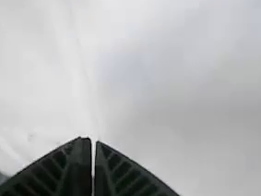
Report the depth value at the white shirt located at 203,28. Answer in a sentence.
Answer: The camera is separated from the white shirt located at 203,28 by 15.1 cm.
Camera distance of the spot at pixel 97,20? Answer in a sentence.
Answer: The camera is separated from the spot at pixel 97,20 by 14.7 cm.
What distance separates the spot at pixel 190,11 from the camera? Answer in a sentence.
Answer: The depth of the spot at pixel 190,11 is 15.0 cm.
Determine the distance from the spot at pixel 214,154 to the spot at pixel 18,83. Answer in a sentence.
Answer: Measured in 3D, the distance from the spot at pixel 214,154 to the spot at pixel 18,83 is 8.2 cm.
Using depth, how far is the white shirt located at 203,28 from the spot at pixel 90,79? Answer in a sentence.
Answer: The distance separating the white shirt located at 203,28 and the spot at pixel 90,79 is roughly 4.6 cm.
